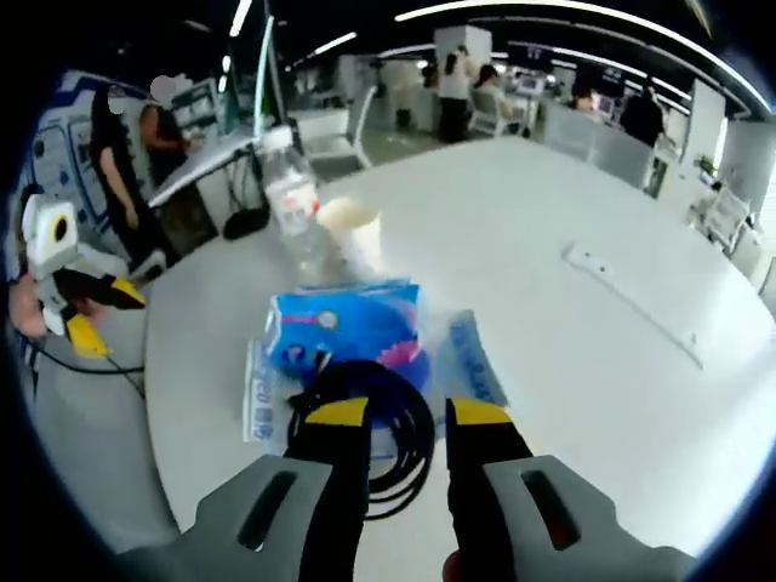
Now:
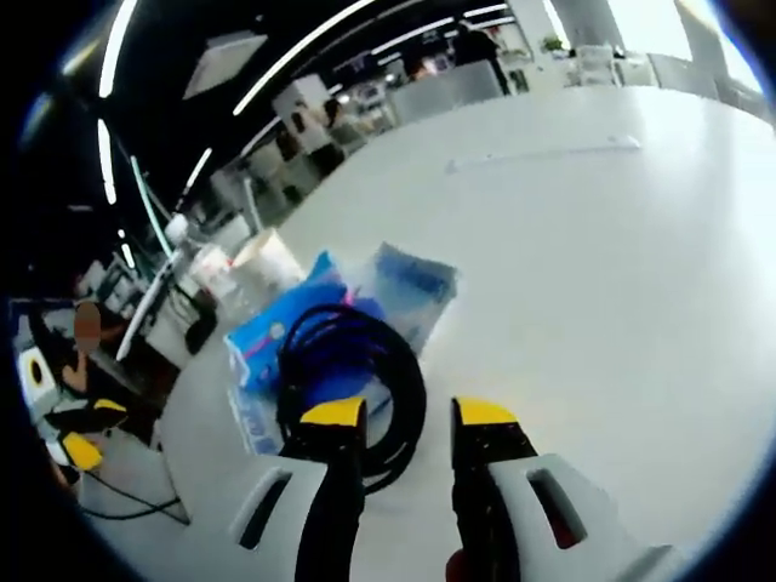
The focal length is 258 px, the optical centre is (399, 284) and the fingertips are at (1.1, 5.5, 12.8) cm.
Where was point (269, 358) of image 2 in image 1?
[307, 342]
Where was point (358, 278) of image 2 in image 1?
[429, 326]
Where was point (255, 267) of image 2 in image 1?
[337, 238]
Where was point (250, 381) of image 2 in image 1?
[277, 349]
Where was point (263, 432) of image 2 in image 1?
[269, 400]
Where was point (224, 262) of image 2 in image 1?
[309, 203]
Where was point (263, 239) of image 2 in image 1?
[362, 218]
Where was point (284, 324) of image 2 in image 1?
[337, 317]
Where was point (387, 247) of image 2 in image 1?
[471, 322]
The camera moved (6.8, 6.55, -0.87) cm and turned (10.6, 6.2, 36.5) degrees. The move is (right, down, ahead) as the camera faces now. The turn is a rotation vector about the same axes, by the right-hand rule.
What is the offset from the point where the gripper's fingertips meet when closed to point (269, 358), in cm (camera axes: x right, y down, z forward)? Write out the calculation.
Match in image 1: (307, 342)
Lens distortion: noticeable, but triangulation still works here
With the camera's turn undone = (307, 342) rotated by (-10.6, -6.2, -36.5) degrees = (343, 455)
Disparity in y = 455 - 358 = 97 px
Pixels from centre = 455 - 284 = 171 px
Depth = (focal length × move down - pixels from centre × move ahead) / disparity = (258 × 6.55 - 171 × (-0.87)) / 97 = (1689.9 - (-148.77)) / 97 = 1838.67 / 97 = 19.0 cm
Right of the camera ≈ -10.9 cm
Down from the camera ≈ 6.2 cm
Offset = (right, down, depth) - fingertips = (-10.9, 6.2, 19.0) - (1.1, 5.5, 12.8) = (-12.0, 0.7, 6.2) cm
Between the fingers? no
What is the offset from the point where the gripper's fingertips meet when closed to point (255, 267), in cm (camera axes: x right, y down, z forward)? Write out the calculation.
Match in image 1: (337, 238)
Lens distortion: noticeable, but triangulation still works here
With the camera's turn undone = (337, 238) rotated by (-10.6, -6.2, -36.5) degrees = (307, 338)
Disparity in y = 338 - 267 = 71 px
Pixels from centre = 338 - 284 = 54 px
Depth = (focal length × move down - pixels from centre × move ahead) / disparity = (258 × 6.55 - 54 × (-0.87)) / 71 = (1689.9 - (-46.98)) / 71 = 1736.88 / 71 = 24.5 cm
Right of the camera ≈ -15.5 cm
Down from the camera ≈ -1.9 cm
Offset = (right, down, depth) - fingertips = (-15.5, -1.9, 24.5) - (1.1, 5.5, 12.8) = (-16.6, -7.4, 11.7) cm
Between the fingers? no
